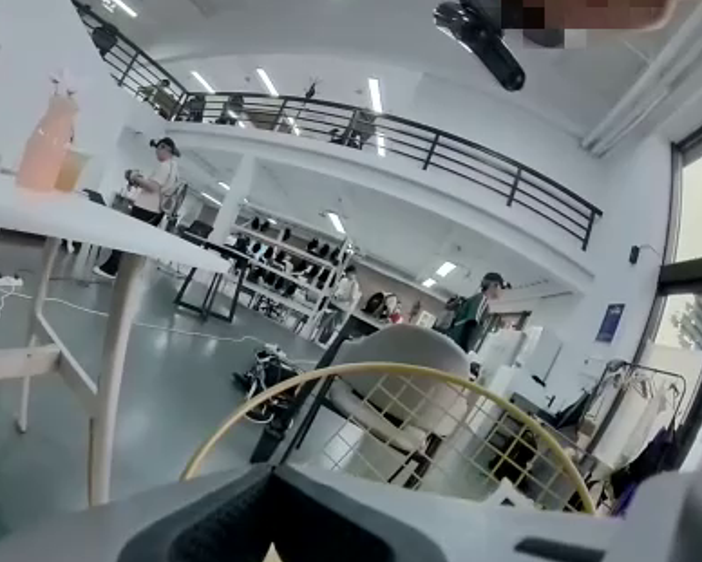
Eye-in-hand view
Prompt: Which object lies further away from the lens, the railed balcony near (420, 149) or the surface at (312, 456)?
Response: the railed balcony near (420, 149)

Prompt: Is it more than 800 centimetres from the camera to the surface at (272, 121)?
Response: no

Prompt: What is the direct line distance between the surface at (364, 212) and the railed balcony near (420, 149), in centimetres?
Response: 155.2 centimetres

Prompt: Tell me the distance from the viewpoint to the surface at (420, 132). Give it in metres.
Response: 4.243 metres

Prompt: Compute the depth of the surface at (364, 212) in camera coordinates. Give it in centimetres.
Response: 526.7 centimetres

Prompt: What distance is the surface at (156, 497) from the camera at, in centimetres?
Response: 5.0 centimetres

